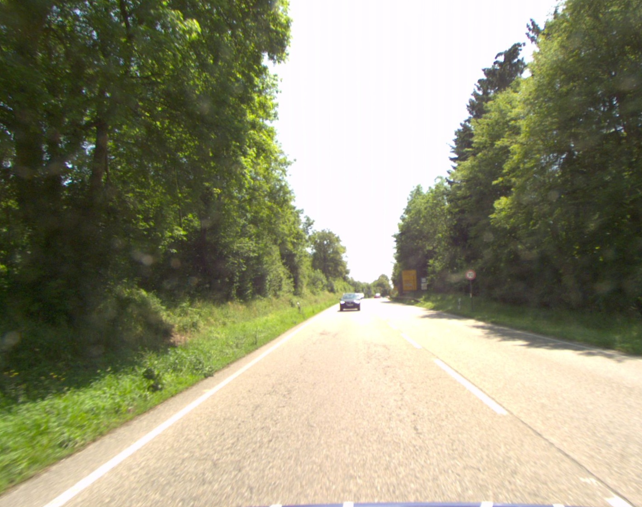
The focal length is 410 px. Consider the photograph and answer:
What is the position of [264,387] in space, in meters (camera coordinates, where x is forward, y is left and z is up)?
(7.36, 1.00, -2.45)

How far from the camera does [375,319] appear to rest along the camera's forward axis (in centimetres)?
2330

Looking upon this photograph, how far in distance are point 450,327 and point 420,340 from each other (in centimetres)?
447

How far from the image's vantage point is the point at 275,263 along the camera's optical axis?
129 ft

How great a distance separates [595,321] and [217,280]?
61.4ft

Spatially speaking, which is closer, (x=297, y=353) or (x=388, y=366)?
(x=388, y=366)

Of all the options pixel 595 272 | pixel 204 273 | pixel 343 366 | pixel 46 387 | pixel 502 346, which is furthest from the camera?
pixel 204 273

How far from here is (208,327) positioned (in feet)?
57.4

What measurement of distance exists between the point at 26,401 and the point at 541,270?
24.0 metres

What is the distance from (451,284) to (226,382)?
4253cm

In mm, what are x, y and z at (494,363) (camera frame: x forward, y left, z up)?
(8709, -3903, -2449)

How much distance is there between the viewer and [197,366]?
348 inches

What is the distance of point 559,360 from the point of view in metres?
8.73

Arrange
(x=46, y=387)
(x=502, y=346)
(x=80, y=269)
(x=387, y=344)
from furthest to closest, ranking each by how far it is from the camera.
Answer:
(x=387, y=344) > (x=502, y=346) > (x=80, y=269) > (x=46, y=387)

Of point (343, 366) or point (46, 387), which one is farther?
point (343, 366)

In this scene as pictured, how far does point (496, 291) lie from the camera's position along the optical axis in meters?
28.4

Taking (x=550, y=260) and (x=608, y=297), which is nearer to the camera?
(x=608, y=297)

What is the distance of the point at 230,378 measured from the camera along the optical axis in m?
8.20

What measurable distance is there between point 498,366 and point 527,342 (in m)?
4.43

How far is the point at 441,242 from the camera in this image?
53.1 metres

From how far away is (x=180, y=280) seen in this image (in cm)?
2050

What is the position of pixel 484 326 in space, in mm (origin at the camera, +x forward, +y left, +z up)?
(17036, -7100, -3161)

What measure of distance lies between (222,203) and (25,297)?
1042 centimetres
